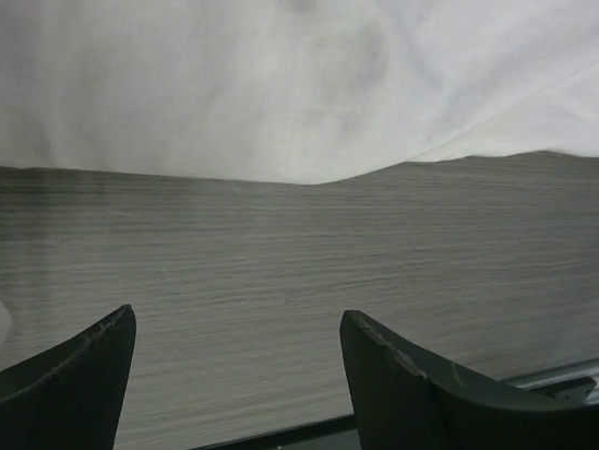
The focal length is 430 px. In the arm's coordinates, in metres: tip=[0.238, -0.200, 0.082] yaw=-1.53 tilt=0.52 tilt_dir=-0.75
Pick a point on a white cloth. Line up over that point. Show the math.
White cloth: pixel (301, 92)
Where the gripper would land: (186, 234)
Gap right in the image: about 0.055 m
Gap up in the image: about 0.062 m
Image right, in the arm's axes = (cos(yaw), sin(yaw)) = (cos(-1.53), sin(-1.53)) = (0.041, -0.999)
Image up, in the arm's axes = (-sin(yaw), cos(yaw)) = (0.999, 0.041)
Move = gap right * image right + gap up * image up = 0.055 * (0.041, -0.999) + 0.062 * (0.999, 0.041) = (0.064, -0.052) m
Target = tip + move = (0.238, -0.200) + (0.064, -0.052) = (0.302, -0.252) m
Length of the move = sqrt(0.064^2 + (-0.052)^2) = 0.082 m
Already lined up (within 0.02 m)? 0.082 >= 0.02, so no
